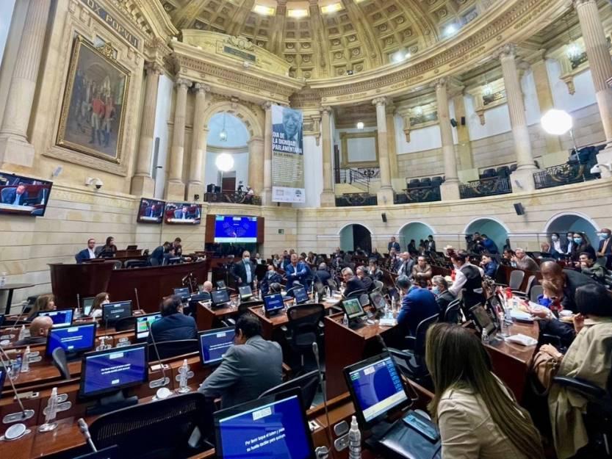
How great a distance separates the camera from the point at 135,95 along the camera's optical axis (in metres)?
10.5

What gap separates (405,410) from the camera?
2051mm

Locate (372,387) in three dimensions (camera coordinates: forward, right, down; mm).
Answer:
(1852, 426, 1034)

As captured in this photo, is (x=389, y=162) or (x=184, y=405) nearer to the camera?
(x=184, y=405)

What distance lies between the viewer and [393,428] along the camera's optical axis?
68.9 inches

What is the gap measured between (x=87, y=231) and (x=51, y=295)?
5.09 meters

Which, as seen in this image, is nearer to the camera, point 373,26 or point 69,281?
point 69,281

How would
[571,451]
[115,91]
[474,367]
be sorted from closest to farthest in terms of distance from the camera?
[474,367], [571,451], [115,91]

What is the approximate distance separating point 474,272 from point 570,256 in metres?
6.42

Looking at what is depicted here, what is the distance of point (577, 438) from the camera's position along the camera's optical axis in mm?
2084

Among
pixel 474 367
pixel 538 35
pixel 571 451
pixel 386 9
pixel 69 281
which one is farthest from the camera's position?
pixel 386 9

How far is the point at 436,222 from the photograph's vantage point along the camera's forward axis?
43.0 feet

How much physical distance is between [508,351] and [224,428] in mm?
2750

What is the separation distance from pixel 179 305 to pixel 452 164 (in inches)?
532

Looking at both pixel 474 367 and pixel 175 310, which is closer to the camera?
pixel 474 367

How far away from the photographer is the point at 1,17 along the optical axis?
6246 mm

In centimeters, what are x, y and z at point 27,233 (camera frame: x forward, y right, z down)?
(652, -697, 9)

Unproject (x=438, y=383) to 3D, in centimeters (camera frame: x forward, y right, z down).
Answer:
(148, 68, 80)

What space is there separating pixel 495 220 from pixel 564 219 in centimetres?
198

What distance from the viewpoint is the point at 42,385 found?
2039 millimetres

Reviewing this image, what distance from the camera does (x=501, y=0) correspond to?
38.5 feet

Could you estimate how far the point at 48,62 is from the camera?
748cm

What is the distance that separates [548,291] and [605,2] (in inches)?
539
